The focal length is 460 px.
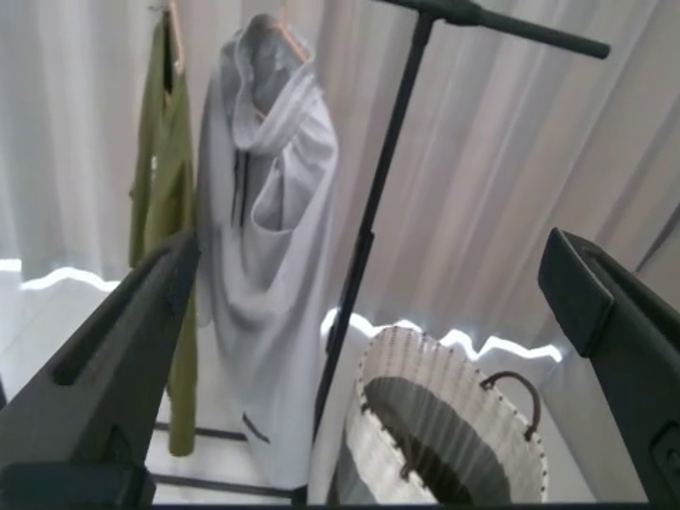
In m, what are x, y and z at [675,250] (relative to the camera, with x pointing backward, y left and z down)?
(-1.337, -0.984, -0.015)

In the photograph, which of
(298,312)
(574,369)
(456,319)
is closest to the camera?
(298,312)

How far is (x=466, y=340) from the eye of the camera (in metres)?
1.787

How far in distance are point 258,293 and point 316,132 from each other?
0.928 feet

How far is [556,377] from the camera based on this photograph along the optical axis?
161.4 cm

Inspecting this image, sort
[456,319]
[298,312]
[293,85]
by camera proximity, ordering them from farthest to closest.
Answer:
[456,319] > [298,312] > [293,85]

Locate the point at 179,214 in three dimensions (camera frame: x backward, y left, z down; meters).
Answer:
(-0.633, 0.223, -0.056)

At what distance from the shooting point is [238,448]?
121.6 centimetres

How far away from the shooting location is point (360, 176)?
4.741 ft

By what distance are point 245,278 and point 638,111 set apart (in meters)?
1.247

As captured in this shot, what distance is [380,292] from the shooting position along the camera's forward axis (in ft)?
5.624

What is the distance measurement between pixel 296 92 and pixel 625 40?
1080mm

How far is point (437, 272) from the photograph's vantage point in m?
1.653

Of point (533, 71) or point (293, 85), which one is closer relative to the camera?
point (293, 85)

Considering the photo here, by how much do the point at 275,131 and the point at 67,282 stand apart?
130.6 centimetres

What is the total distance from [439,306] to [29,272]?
1.470m

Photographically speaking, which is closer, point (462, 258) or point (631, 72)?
point (631, 72)

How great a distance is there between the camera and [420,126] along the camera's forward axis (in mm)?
1360

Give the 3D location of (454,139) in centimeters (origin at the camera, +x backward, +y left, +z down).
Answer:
(-139.4, -34.6, -35.0)

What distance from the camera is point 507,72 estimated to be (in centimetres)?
126.4

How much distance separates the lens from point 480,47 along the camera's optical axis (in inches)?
48.49

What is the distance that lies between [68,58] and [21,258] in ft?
2.395

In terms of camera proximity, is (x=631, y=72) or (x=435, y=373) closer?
(x=435, y=373)
